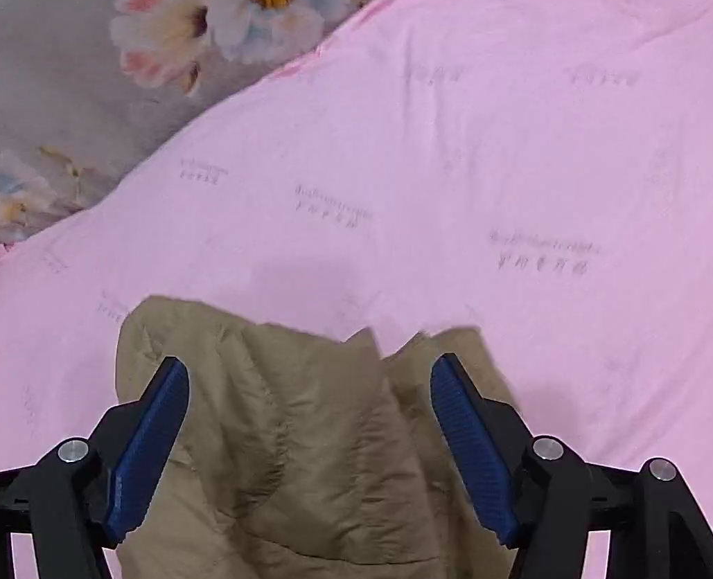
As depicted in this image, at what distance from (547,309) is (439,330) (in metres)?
0.084

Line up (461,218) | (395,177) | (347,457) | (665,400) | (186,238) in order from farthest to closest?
(186,238)
(395,177)
(461,218)
(665,400)
(347,457)

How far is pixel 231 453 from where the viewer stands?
13.6 cm

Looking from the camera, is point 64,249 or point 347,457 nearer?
point 347,457

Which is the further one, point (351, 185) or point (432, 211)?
point (351, 185)

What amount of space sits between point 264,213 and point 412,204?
0.183 metres

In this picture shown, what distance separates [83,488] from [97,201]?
32.18 inches

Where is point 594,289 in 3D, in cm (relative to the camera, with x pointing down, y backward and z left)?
(0.3, -28.2, -17.6)

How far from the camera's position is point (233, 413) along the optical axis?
0.135 m

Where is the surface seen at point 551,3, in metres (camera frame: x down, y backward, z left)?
(-0.389, -0.459, -0.290)

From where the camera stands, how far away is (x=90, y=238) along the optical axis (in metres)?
0.640

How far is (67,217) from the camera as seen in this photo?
2.349ft

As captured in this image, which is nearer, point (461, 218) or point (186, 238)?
point (461, 218)

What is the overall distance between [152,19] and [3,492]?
632 millimetres

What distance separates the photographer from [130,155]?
661mm

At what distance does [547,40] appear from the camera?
0.433 metres

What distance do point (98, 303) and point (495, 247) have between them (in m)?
0.546

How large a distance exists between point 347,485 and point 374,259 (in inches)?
11.02

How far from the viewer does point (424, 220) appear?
38.6 cm

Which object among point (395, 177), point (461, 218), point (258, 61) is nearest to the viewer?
point (461, 218)

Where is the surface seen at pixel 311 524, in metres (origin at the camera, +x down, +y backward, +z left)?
(0.078, -0.126, 0.013)

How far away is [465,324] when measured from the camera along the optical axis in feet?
1.050

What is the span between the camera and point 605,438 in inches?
9.00
